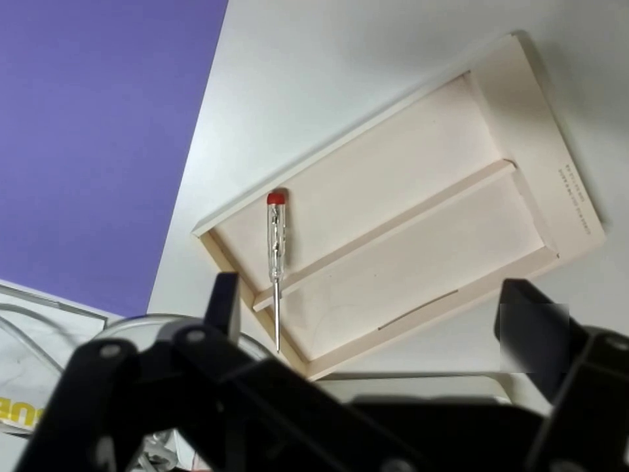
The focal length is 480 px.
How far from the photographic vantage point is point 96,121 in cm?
38.9

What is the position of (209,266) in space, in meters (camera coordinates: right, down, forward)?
(-0.097, 0.028, 0.438)

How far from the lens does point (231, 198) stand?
41.5 cm

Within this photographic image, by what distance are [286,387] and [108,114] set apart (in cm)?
36.3

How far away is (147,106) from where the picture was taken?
0.386 m

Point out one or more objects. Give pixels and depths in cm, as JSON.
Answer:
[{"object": "white sheet", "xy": [0, 367], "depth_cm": 46.9}, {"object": "purple mat", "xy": [36, 137], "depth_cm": 39.1}, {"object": "beige tray", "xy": [551, 143], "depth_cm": 37.3}]

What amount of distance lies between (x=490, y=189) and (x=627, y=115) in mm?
116

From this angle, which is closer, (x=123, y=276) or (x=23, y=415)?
(x=123, y=276)

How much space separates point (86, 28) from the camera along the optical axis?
0.363 m

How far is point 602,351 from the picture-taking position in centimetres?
11.6

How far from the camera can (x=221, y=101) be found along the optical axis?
1.265ft

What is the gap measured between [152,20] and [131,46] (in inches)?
1.04

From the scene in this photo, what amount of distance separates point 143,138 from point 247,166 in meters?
0.090

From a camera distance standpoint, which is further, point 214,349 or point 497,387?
point 497,387

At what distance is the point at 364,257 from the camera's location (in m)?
0.431

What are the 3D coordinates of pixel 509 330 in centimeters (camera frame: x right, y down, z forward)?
(6.2, 3.0, 15.8)

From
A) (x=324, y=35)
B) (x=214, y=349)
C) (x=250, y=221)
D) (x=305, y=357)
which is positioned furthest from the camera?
(x=305, y=357)

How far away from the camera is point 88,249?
42.8 centimetres
